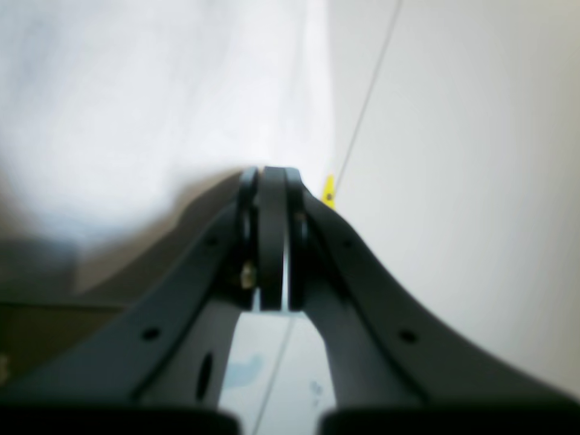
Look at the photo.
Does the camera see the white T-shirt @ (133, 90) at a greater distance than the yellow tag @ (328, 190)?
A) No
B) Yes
A) No
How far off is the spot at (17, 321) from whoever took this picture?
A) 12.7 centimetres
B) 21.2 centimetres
A) 12.7 centimetres
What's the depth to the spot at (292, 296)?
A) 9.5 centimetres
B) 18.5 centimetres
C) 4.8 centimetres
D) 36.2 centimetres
A) 9.5 centimetres
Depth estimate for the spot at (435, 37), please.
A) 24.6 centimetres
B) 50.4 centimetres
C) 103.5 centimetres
A) 24.6 centimetres
